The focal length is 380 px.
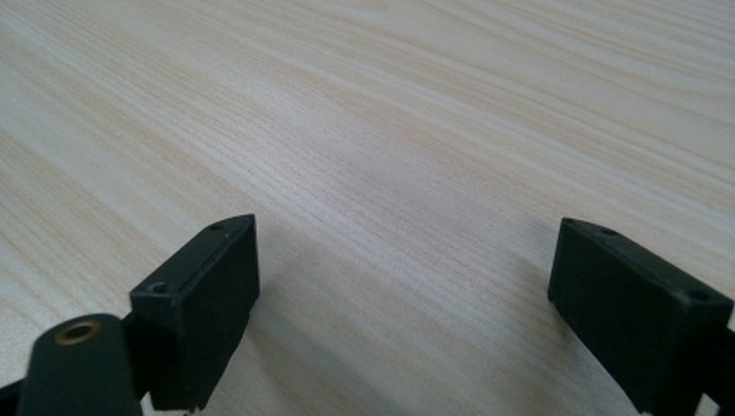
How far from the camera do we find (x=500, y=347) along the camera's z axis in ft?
0.327

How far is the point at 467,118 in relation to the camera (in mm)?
135

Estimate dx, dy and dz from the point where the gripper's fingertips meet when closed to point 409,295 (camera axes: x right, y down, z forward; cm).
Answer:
(0.3, 1.6, -0.6)

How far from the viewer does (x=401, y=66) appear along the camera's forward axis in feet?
0.482

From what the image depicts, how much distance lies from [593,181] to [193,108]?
0.142 metres

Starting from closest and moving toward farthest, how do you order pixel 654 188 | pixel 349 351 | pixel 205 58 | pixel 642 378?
pixel 642 378 → pixel 349 351 → pixel 654 188 → pixel 205 58

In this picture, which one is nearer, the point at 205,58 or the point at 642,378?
the point at 642,378

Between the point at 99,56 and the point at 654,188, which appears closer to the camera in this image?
the point at 654,188

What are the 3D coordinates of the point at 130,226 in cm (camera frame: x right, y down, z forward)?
(-7.3, 0.5, 11.6)

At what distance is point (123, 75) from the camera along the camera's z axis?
14.6 centimetres

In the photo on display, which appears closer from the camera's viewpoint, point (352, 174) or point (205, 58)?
point (352, 174)

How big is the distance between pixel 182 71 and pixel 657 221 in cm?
17.5

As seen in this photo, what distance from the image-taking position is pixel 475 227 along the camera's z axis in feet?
0.379

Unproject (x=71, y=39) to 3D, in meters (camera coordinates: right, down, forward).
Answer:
(-0.123, -0.071, 0.156)

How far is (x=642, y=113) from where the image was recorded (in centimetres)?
13.5

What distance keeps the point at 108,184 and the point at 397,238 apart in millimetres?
96

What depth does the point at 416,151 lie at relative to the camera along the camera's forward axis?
0.128 meters

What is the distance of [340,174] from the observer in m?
0.124

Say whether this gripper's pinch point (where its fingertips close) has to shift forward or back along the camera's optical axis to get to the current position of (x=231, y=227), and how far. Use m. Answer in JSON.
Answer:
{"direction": "back", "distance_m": 0.031}

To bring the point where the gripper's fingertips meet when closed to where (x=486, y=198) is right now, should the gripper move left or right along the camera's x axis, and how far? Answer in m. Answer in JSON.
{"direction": "right", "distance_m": 0.029}

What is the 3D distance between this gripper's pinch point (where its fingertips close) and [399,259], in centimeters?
0.7

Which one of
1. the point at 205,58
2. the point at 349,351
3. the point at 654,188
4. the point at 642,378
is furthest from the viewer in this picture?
the point at 205,58

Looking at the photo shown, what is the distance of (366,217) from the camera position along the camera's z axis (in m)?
0.117

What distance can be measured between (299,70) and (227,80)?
0.090 ft

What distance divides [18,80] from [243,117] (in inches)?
3.64

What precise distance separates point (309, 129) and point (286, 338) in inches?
2.79

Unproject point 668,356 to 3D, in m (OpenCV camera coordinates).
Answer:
(0.050, 0.024, 0.062)
